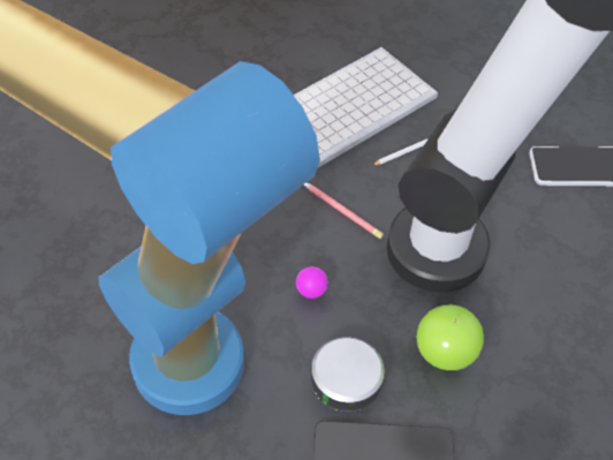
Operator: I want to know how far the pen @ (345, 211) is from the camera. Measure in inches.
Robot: Roughly 44.7 inches.
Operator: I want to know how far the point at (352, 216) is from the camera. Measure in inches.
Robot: Roughly 44.5 inches.
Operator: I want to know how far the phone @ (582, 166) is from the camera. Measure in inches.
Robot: Roughly 47.0 inches.
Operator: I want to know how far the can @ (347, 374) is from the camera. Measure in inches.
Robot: Roughly 37.5 inches.
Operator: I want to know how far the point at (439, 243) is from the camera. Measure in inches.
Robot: Roughly 40.4 inches.
